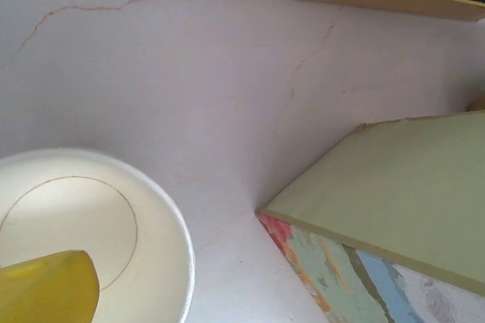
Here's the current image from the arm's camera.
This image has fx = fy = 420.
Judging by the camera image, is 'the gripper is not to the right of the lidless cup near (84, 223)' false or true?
false
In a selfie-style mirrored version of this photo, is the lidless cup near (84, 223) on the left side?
no
